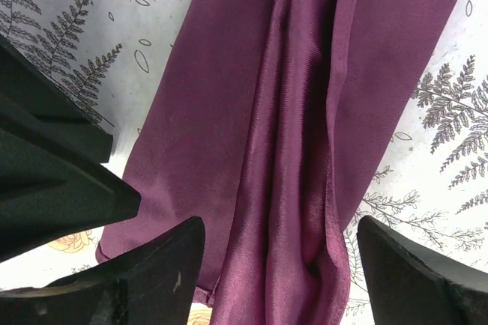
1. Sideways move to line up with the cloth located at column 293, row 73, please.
right by 0.5 centimetres
